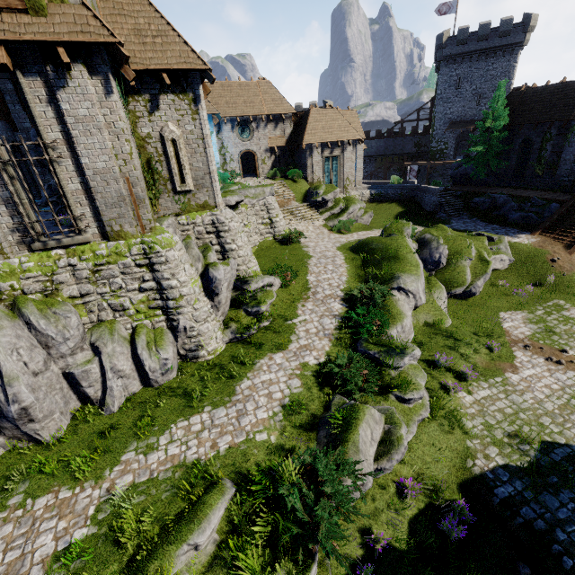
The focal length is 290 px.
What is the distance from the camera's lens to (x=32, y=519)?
23.8ft

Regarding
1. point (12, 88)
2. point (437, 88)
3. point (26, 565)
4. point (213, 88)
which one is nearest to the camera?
point (26, 565)

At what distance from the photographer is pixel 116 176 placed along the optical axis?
9.72 m

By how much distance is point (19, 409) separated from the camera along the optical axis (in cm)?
828

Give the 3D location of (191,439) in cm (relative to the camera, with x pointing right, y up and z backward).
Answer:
(-294, -468, -883)

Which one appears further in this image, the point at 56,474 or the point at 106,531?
the point at 56,474

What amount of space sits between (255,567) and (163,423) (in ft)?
16.4

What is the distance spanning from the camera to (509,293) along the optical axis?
18812mm

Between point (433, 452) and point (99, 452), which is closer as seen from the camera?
point (99, 452)

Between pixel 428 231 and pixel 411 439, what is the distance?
1753cm

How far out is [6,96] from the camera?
13531 mm

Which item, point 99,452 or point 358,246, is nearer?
point 99,452

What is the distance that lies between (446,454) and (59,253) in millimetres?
14973

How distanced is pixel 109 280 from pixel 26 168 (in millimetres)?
18522

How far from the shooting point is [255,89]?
97.0 ft

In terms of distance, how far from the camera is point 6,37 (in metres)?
7.45

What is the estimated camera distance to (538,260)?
794 inches

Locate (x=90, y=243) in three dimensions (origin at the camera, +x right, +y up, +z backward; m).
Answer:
(-7.08, 1.60, -10.33)

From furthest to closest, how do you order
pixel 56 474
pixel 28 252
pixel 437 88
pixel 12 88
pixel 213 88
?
pixel 437 88
pixel 213 88
pixel 12 88
pixel 28 252
pixel 56 474

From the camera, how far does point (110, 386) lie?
9969 millimetres

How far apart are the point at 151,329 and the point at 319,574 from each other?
30.1 feet

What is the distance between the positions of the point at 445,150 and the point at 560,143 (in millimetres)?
22568

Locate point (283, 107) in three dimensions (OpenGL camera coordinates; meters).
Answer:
(-0.42, 18.86, -30.09)
